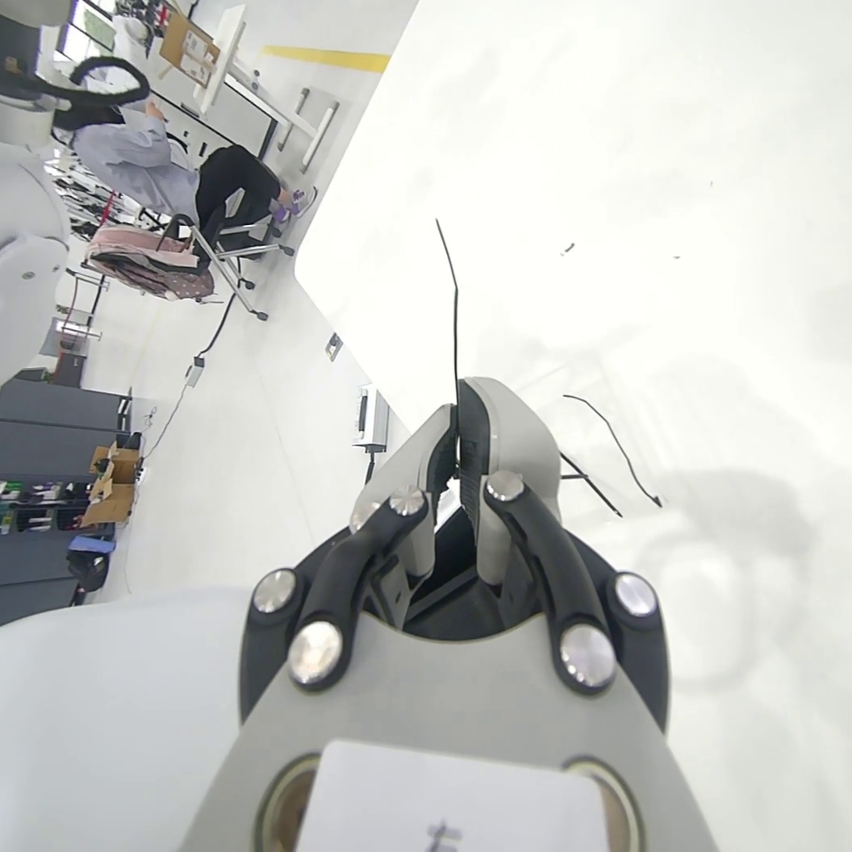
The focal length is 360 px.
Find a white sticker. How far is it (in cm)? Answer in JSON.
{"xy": [373, 797], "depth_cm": 4.4}
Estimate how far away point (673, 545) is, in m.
0.197
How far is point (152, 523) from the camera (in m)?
3.178
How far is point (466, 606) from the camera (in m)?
0.644
